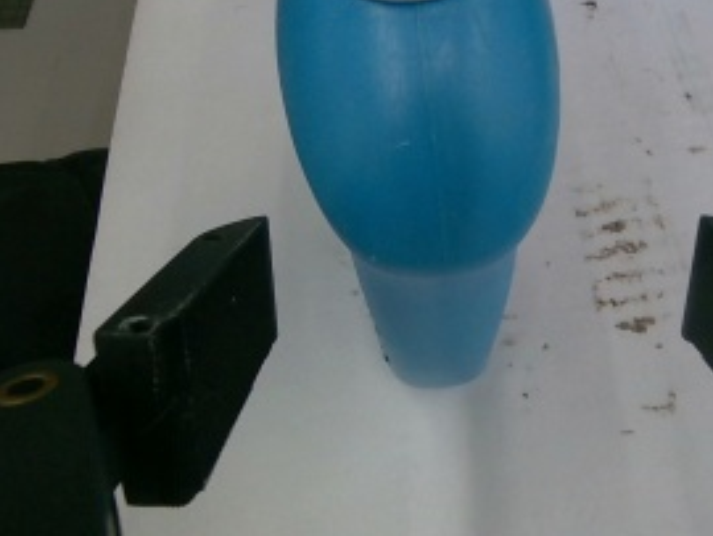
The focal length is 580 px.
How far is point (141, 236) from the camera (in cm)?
26.7
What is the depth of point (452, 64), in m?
0.090
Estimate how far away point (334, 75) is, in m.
0.094
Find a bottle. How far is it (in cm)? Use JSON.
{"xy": [423, 125], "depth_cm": 9.3}
